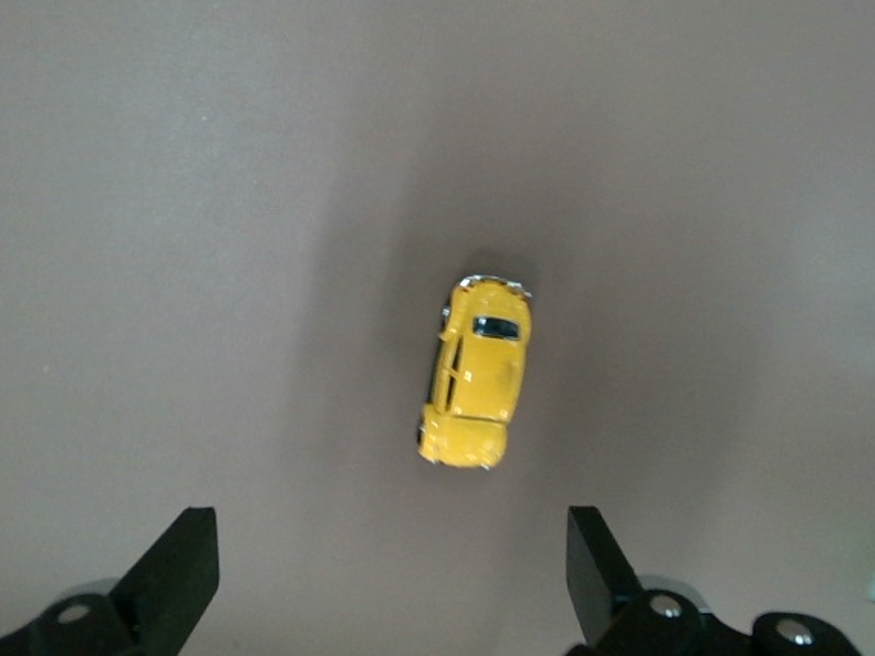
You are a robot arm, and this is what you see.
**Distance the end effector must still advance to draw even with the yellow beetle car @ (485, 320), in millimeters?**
133 millimetres.

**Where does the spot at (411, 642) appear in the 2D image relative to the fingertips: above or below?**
Below.

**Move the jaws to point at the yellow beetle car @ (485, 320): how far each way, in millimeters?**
Right 37 millimetres, up 39 millimetres.

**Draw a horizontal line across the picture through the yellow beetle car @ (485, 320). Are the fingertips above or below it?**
Below.

